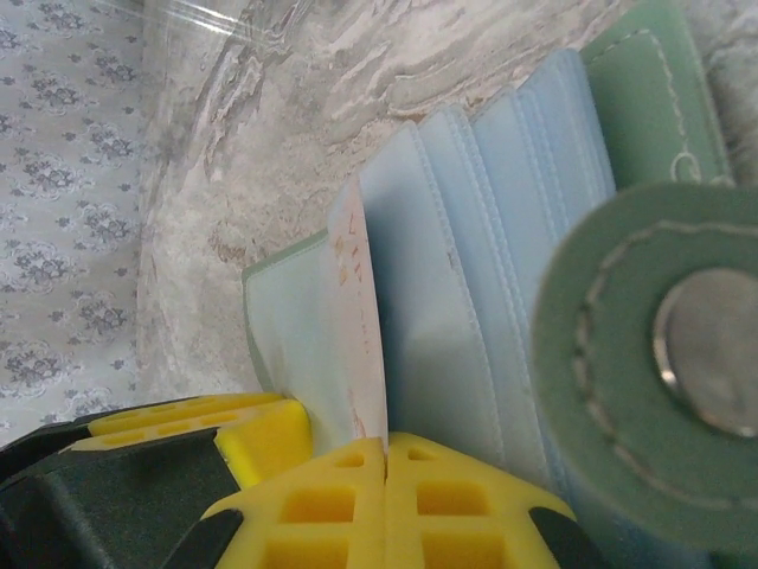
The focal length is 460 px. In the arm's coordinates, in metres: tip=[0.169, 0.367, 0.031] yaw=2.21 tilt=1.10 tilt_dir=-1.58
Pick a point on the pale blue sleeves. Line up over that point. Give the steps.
Pale blue sleeves: pixel (474, 273)
Spot straight below the gripper: (453, 448)
Gap right in the picture ≈ 0.026 m
Gap up in the picture ≈ 0.035 m
Picture right, in the arm's axes = (cos(yaw), sin(yaw)) = (cos(2.21), sin(2.21)) = (-0.597, 0.803)
Picture up, in the arm's axes = (-sin(yaw), cos(yaw)) = (-0.803, -0.597)
Move = gap right × picture right + gap up × picture up = 0.026 × (-0.597, 0.803) + 0.035 × (-0.803, -0.597) = (-0.044, 0.000) m
Target = tip + move = (0.169, 0.367) + (-0.044, 0.000) = (0.125, 0.367) m
Length of the move = √((-0.044)² + 0.000²) = 0.044 m
Lined up to begin with (within 0.02 m)? 0.044 ≥ 0.02, so no
